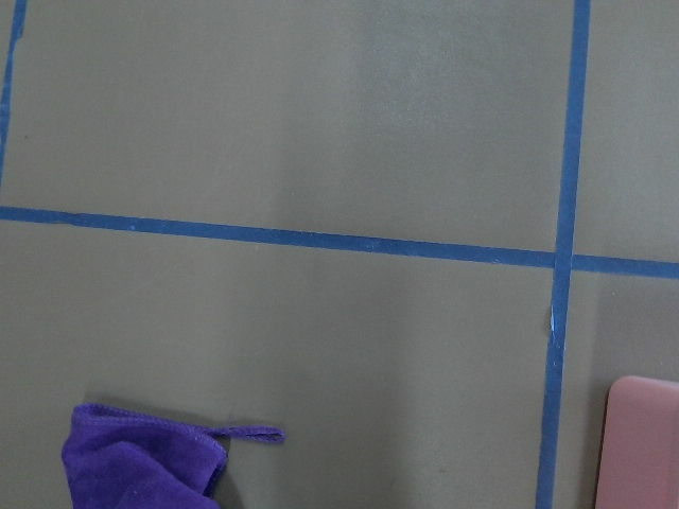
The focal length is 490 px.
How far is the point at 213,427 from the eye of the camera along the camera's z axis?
0.33 meters

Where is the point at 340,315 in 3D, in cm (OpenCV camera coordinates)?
(-0.1, 4.1, 32.4)

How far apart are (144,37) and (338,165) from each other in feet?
0.56

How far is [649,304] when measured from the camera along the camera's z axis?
0.985 ft

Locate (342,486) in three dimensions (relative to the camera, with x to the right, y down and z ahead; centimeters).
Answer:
(0.1, 15.1, 31.7)

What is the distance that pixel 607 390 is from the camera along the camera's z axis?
300 millimetres

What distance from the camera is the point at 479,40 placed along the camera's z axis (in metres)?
0.32

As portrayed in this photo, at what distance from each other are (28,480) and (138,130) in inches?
10.27

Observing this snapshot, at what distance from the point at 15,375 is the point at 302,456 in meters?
0.22

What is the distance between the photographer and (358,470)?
31.6 cm

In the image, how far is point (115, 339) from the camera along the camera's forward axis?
343 mm

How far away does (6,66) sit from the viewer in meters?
0.37

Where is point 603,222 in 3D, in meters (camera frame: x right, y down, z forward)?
(0.164, -0.019, 0.307)

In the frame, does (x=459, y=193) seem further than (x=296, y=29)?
No

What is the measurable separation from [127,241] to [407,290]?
0.650ft

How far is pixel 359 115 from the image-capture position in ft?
1.08

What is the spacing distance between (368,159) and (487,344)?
142 millimetres

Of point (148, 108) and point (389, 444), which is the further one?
point (148, 108)

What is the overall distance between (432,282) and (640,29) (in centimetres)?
20.9

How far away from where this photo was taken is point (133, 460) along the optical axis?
1.028 ft
